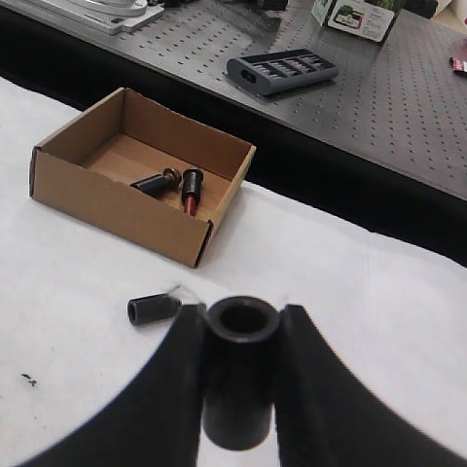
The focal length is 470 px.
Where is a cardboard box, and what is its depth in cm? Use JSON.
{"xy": [128, 136], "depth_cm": 51.4}
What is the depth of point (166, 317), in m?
0.340
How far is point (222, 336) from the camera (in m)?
0.103
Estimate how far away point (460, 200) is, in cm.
53.6
